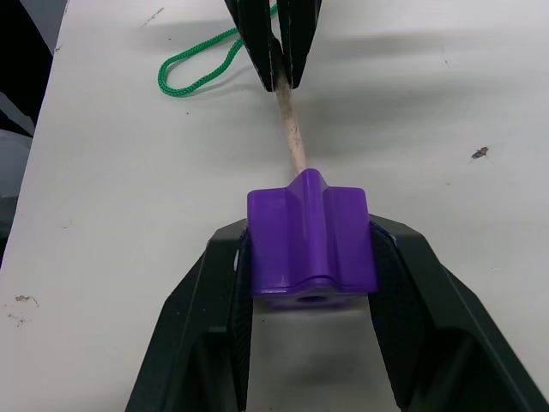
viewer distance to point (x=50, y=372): 9.0 cm
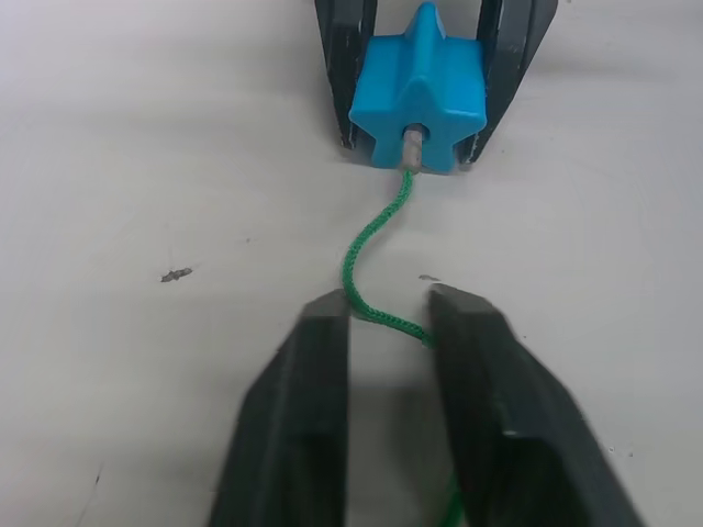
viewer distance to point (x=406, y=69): 9.8 cm
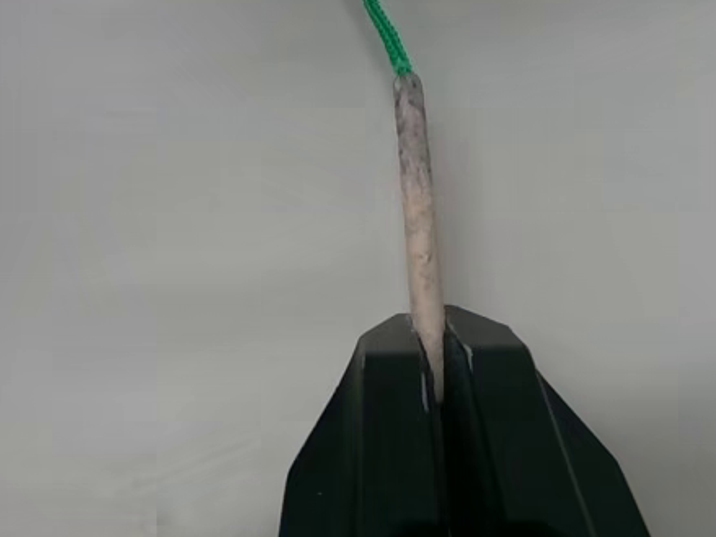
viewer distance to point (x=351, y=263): 10.2 cm
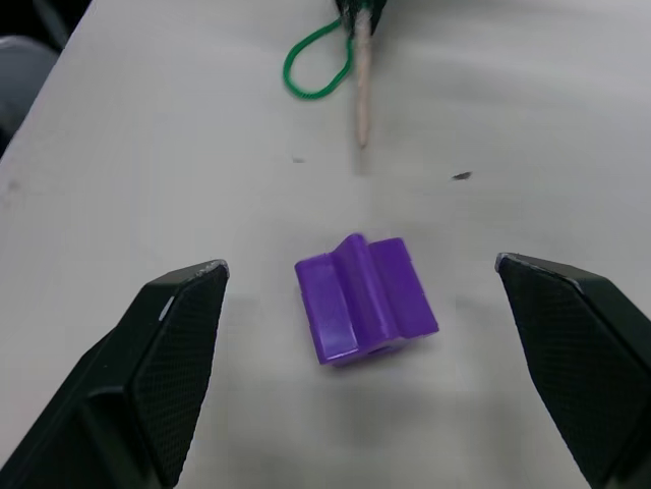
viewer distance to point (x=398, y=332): 10.4 cm
